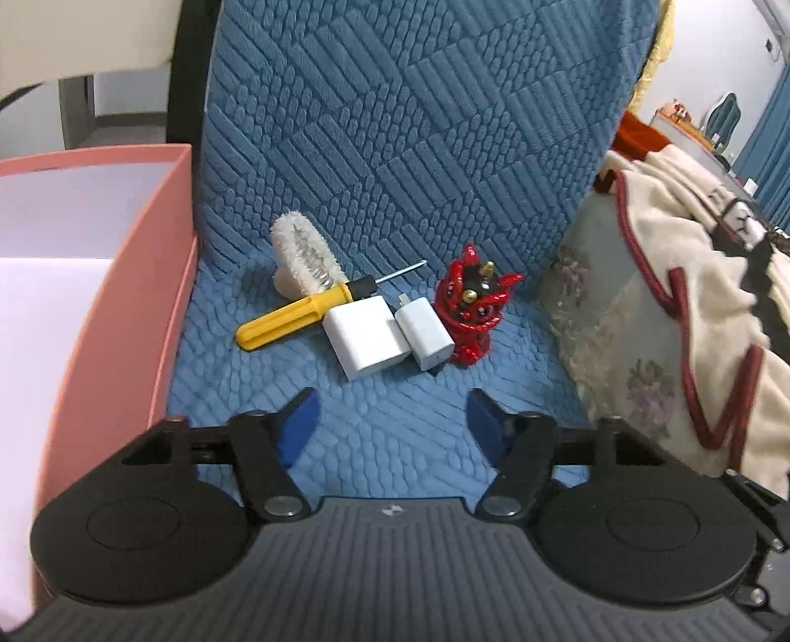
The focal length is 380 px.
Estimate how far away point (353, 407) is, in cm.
26.8
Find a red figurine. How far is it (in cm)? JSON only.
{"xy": [472, 311], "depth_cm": 28.7}
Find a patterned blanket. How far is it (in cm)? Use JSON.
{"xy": [691, 297], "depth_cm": 22.4}
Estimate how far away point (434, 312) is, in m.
0.284
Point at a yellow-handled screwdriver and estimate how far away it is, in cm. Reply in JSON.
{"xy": [296, 316], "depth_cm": 27.7}
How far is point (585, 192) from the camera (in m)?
0.328
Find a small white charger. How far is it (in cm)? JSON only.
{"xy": [426, 332], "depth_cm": 27.6}
